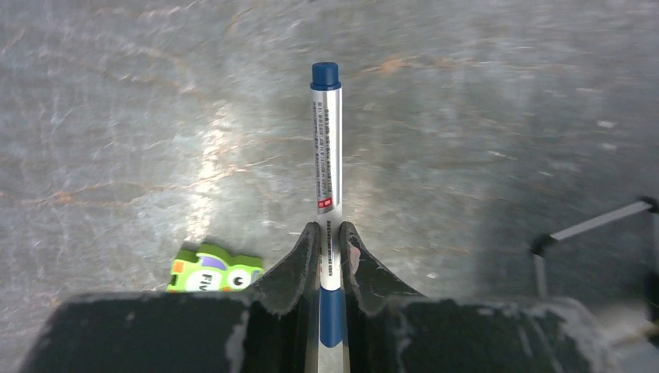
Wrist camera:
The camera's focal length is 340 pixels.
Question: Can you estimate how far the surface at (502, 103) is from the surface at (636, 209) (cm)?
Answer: 21.2

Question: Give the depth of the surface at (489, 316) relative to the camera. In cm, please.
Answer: 3.3

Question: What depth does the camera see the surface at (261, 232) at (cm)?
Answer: 28.4

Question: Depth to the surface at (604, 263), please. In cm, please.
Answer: 37.1

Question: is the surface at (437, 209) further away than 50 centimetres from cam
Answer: No

